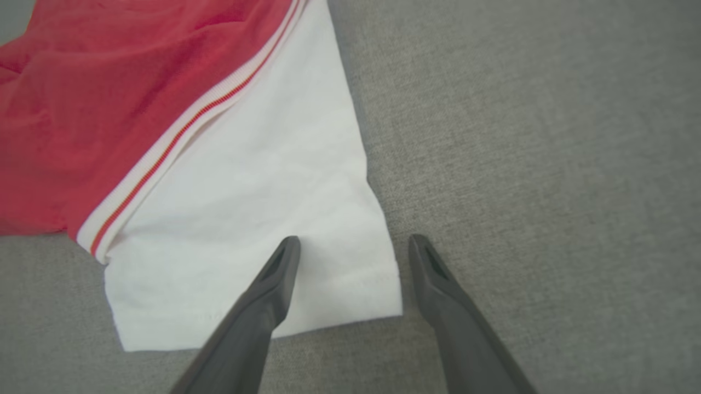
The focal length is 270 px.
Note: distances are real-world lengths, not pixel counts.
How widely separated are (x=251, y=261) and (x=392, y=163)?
6.6 cm

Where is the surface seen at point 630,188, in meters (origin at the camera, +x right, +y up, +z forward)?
(0.089, 0.009, 0.083)

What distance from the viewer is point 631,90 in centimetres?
8.4

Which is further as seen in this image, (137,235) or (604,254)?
(137,235)

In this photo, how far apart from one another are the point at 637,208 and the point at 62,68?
0.704 ft

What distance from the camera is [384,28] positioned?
108 mm

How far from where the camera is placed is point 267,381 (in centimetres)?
10.5

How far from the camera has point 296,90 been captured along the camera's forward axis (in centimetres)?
10.5

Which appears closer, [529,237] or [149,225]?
[529,237]

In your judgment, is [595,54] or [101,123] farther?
[101,123]

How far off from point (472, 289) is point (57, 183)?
7.10 inches

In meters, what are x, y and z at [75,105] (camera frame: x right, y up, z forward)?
(-0.114, 0.046, 0.106)

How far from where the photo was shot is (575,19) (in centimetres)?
9.0

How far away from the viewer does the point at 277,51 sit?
0.347 ft

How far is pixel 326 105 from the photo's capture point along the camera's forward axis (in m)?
0.106

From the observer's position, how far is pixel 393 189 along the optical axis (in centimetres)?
9.8

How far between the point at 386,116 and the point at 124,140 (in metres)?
0.110

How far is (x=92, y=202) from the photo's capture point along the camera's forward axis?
0.115 meters

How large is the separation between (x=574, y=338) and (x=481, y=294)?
31 mm

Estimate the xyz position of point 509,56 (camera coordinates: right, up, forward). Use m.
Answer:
(0.057, 0.058, 0.094)

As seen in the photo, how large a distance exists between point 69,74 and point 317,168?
0.107 m
